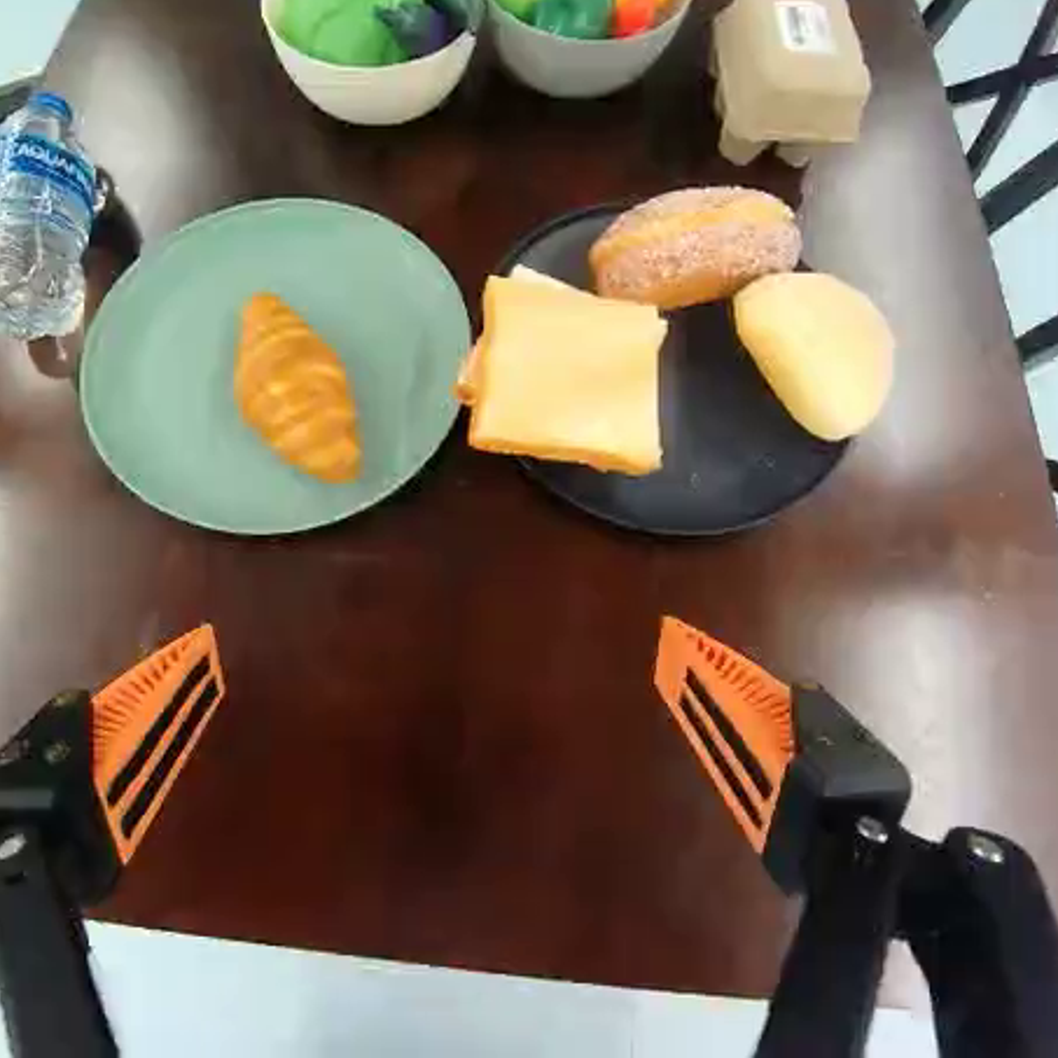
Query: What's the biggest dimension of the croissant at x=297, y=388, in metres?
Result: Probably 0.110 m.
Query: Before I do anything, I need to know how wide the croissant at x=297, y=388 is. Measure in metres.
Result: About 0.067 m.
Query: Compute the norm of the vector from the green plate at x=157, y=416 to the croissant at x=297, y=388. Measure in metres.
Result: Close to 0.110 m.
